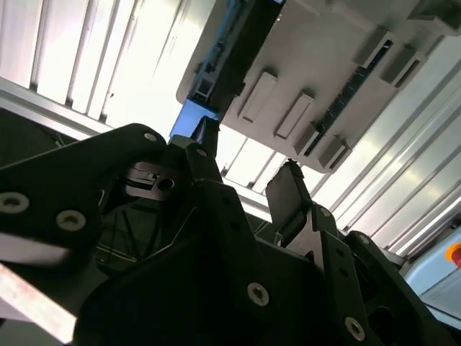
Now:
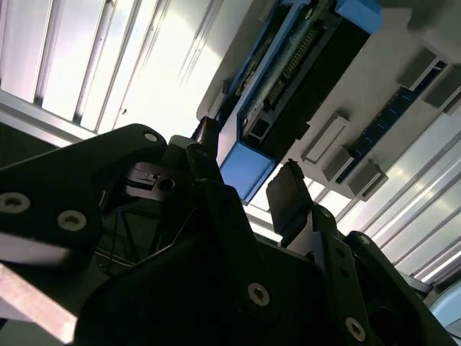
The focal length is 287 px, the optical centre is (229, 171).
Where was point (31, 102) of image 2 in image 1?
[27, 88]
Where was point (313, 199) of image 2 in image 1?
hidden
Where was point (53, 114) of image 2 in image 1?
[47, 98]
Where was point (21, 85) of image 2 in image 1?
[17, 72]
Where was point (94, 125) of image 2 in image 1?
[85, 108]
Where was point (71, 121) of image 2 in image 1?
[64, 105]
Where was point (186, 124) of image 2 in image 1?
[167, 105]
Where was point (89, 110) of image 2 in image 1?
[79, 95]
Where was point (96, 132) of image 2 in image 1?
[87, 115]
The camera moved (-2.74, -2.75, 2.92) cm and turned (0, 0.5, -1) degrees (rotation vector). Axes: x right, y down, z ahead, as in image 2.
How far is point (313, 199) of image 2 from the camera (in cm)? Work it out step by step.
Match in image 1: hidden, so can't triangulate
Estimated depth ~ 34.1 cm
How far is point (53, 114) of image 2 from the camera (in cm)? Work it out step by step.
Match in image 1: (47, 98)
Lens distortion: small
Corrected for the turn = (47, 98) rotated by (0, -0.5, 1) degrees = (45, 94)
Disparity in y = 94 - 114 = -20 px
Pixels from centre = 94 - 171 = -77 px
Depth = (focal length * move down - pixels from centre * move ahead) / disparity = (287 * (-2.75) - (-77) * 2.92) / (-20) = (-789.25 - (-224.84)) / (-20) = -564.41 / (-20) = 28.2 cm
